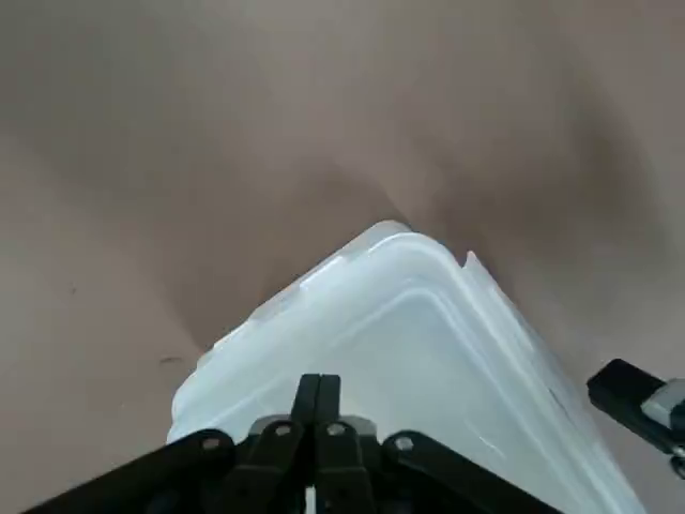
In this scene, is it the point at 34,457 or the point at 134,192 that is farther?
the point at 34,457

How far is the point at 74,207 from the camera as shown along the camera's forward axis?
0.28 metres

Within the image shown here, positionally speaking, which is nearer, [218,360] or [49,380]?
[218,360]

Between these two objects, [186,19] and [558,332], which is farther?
[558,332]

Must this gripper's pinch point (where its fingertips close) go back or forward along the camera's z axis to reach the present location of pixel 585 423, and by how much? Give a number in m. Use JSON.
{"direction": "forward", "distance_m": 0.041}

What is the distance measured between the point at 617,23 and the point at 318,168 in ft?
0.65

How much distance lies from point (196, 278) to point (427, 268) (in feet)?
0.62

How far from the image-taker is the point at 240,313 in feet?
0.98

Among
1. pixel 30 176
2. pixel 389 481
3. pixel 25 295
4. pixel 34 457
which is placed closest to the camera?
pixel 389 481

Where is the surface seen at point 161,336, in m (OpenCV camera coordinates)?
(-0.135, 0.054, 0.305)

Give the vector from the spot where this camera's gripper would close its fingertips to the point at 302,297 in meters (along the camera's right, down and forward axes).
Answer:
(-0.010, -0.036, 0.021)

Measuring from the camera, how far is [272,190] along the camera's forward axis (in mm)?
275

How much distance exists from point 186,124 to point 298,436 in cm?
22.6

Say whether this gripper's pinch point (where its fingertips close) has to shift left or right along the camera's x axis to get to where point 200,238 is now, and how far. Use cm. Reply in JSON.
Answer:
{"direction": "left", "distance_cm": 9.1}

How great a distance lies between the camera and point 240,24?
252 millimetres

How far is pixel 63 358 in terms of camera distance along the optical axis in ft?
1.02

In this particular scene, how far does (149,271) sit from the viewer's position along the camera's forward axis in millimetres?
293

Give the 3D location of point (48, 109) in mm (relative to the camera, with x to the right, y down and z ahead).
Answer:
(-193, -100, 269)

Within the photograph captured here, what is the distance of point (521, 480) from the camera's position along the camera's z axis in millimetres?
177

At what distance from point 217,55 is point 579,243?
263 millimetres

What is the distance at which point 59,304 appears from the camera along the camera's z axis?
0.30m

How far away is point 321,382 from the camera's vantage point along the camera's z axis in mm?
143

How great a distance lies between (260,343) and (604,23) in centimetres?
26.6

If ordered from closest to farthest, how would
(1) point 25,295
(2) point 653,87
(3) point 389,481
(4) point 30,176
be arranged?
(3) point 389,481 < (2) point 653,87 < (4) point 30,176 < (1) point 25,295

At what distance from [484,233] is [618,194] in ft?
0.29

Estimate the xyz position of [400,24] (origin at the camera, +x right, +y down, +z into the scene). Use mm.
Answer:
(34, -144, 248)

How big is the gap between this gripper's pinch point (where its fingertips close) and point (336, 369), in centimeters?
1.2
